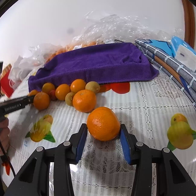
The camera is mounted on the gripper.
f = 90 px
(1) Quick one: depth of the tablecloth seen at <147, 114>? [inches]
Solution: 5.1 inches
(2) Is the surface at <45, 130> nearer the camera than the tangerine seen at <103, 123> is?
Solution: no
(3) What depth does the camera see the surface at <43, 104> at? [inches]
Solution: 6.9 inches
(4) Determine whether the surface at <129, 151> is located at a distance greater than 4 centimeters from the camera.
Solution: yes
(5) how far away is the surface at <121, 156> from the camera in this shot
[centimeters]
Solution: 9.5 centimeters
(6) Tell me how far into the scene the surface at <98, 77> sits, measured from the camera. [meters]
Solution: 0.194 meters
